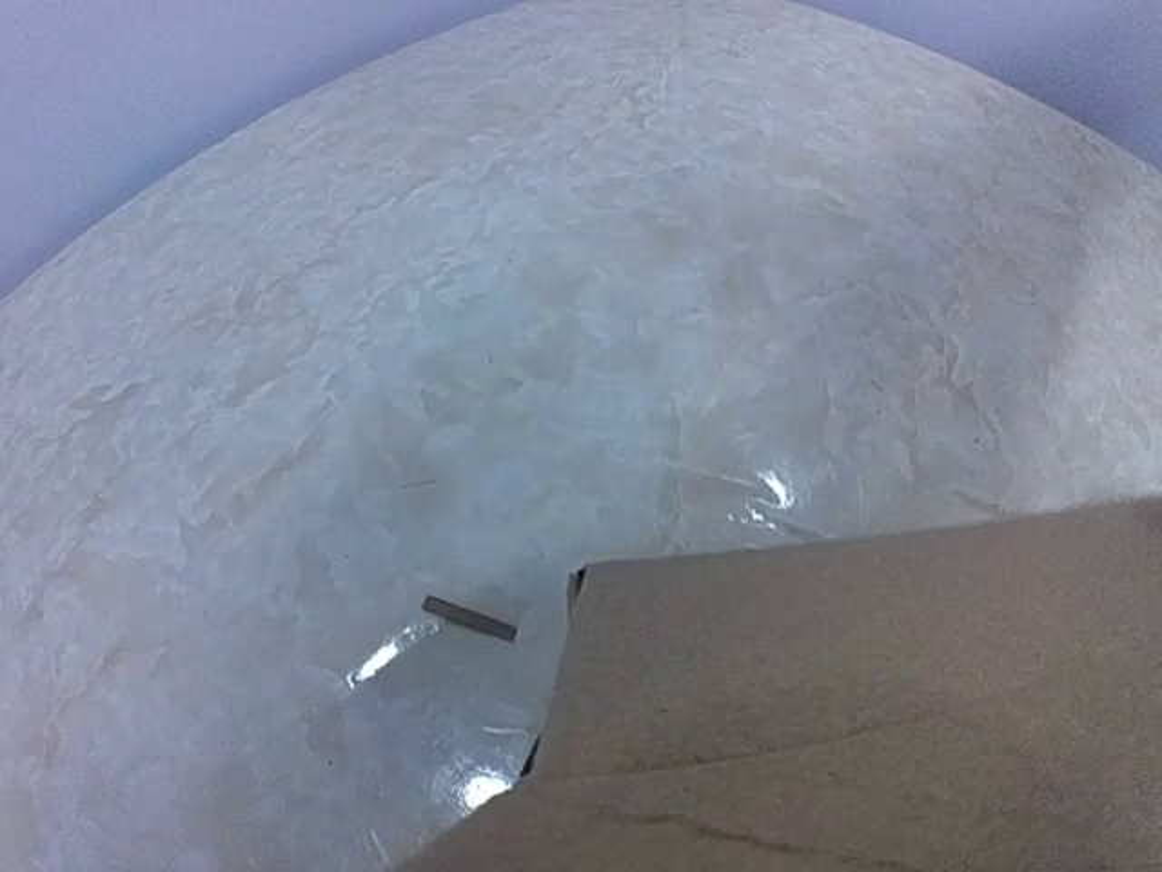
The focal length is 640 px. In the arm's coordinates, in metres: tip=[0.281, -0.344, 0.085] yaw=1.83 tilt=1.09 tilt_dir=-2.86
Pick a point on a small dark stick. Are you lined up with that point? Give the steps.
Small dark stick: at (438, 607)
Where the gripper would land if lowered vertically: (605, 791)
Error right in the picture ≈ -0.049 m
Error up in the picture ≈ 0.056 m
Picture right, in the arm's axes = (cos(yaw), sin(yaw)) = (cos(1.83), sin(1.83)) = (-0.256, 0.967)
Picture up, in the arm's axes = (-sin(yaw), cos(yaw)) = (-0.967, -0.256)
Move = error right * picture right + error up * picture up = -0.049 * (-0.256, 0.967) + 0.056 * (-0.967, -0.256) = (-0.042, -0.062) m
Target = tip + move = (0.281, -0.344) + (-0.042, -0.062) = (0.239, -0.406) m
Distance to move = sqrt((-0.042)^2 + (-0.062)^2) = 0.075 m
Lined up (within 0.02 m)? 0.075 >= 0.02, so no
